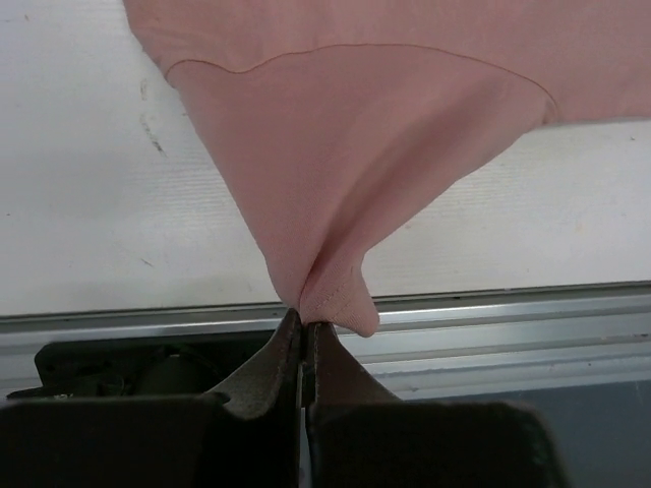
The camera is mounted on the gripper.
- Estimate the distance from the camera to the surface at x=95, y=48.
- 22.2 centimeters
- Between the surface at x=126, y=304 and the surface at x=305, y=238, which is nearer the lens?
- the surface at x=305, y=238
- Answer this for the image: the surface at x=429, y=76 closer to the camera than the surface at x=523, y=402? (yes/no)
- yes
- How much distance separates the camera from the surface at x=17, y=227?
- 25.5 centimeters
